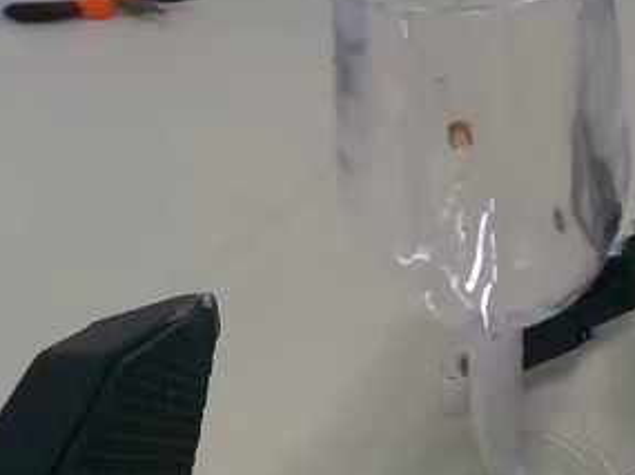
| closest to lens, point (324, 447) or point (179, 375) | point (179, 375) |
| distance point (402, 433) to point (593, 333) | 9 cm |
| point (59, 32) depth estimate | 75 cm |
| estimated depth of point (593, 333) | 34 cm |
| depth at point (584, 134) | 19 cm |
